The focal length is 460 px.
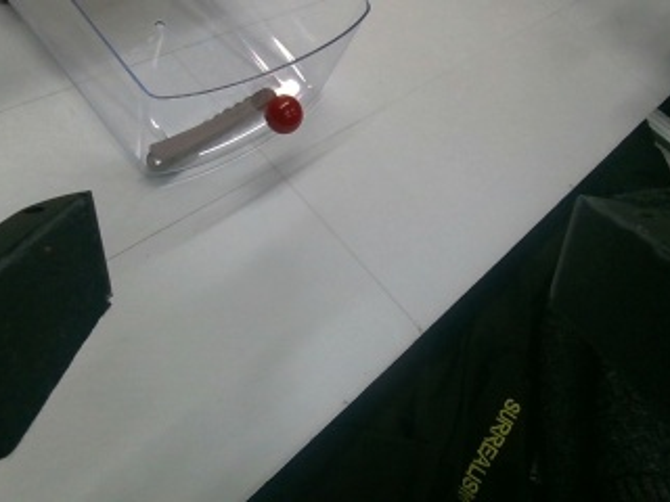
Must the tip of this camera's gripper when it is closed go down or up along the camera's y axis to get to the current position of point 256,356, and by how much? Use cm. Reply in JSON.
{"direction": "down", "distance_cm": 4.7}

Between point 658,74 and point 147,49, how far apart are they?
391 mm

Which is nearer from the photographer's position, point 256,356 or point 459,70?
point 256,356

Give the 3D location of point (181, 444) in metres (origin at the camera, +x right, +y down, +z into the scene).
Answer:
(-0.055, 0.069, 0.158)

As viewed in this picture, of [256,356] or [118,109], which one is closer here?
[256,356]

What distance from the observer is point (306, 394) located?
0.591ft

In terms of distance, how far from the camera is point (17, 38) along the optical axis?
0.218 metres

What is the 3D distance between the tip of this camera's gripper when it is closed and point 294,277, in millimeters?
97

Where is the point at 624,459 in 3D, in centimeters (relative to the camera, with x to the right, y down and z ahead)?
(13.1, 9.5, 21.6)

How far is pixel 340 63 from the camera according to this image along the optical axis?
0.279 meters

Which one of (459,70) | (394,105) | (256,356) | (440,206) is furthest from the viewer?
(459,70)

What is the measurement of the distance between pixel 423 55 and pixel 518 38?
0.093 m

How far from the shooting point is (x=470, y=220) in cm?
25.0

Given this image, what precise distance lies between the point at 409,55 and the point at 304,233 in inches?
6.34

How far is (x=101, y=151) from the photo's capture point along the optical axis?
0.202 meters

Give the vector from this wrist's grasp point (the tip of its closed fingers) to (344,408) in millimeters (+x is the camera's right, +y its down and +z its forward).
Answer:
(7, 68, 75)

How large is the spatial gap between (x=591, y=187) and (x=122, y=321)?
28.3 cm

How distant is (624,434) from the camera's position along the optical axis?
221mm

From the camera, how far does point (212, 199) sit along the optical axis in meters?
0.208

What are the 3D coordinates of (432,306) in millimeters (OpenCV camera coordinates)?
(45, 26, 217)

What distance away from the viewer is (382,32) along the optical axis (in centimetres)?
30.5

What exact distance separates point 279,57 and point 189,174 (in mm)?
103

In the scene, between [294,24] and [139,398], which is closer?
[139,398]

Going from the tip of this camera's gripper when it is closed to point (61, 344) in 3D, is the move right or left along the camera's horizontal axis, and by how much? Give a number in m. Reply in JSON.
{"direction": "left", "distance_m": 0.040}

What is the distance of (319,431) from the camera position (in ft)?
0.575

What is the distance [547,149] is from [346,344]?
19.5cm

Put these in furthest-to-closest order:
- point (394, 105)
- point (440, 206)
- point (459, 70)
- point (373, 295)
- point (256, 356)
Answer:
1. point (459, 70)
2. point (394, 105)
3. point (440, 206)
4. point (373, 295)
5. point (256, 356)
